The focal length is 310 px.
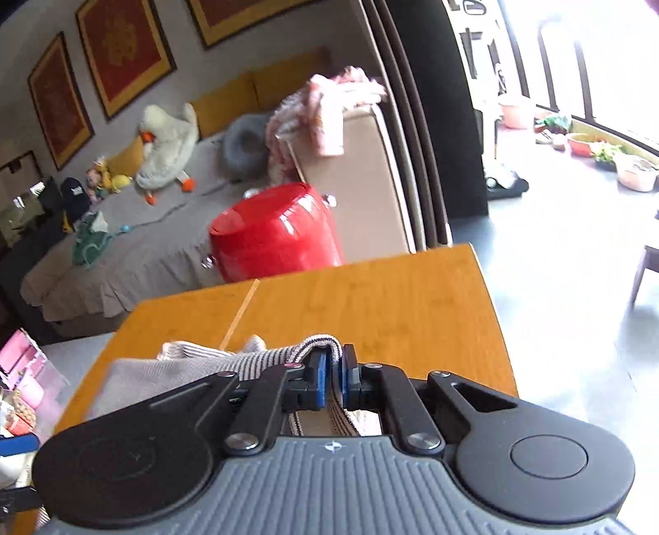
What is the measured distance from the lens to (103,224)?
66.68 inches

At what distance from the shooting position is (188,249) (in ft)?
3.160

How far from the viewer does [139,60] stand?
1258 millimetres

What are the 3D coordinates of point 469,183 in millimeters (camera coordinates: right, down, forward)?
(600, -423, 1218)

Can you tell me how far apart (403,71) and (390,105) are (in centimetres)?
12.6

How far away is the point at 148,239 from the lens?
3.956ft

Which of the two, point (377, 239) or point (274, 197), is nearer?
point (274, 197)

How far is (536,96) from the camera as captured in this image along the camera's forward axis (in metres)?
2.478

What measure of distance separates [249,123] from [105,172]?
4.556 feet

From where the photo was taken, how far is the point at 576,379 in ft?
1.985

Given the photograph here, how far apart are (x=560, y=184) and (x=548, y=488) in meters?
1.976

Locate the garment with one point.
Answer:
[323, 344]

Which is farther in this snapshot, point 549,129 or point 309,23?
point 549,129

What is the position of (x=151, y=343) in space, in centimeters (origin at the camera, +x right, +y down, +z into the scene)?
(-24.8, 8.8, 36.2)

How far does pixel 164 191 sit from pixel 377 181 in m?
1.346

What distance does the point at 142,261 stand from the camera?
42.11 inches

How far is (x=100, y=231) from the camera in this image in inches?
65.16

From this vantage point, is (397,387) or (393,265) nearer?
(397,387)
